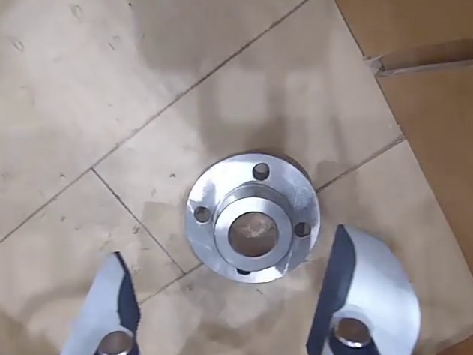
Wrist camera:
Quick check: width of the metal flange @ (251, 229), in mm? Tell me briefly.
The width of the metal flange @ (251, 229) is 55 mm.

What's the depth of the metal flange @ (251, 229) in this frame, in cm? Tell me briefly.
Along the camera's viewing axis, the metal flange @ (251, 229) is 14.7 cm out.

